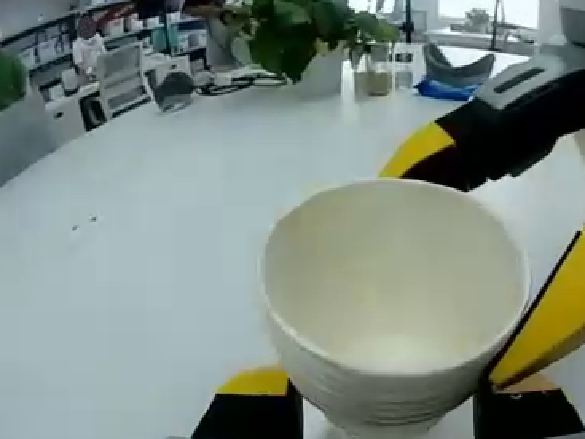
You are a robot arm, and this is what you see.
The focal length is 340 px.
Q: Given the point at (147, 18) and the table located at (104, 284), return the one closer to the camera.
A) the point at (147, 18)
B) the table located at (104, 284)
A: B)
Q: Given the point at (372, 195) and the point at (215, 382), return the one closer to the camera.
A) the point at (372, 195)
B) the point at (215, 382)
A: A)
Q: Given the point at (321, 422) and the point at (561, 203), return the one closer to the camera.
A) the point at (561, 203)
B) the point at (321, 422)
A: B)
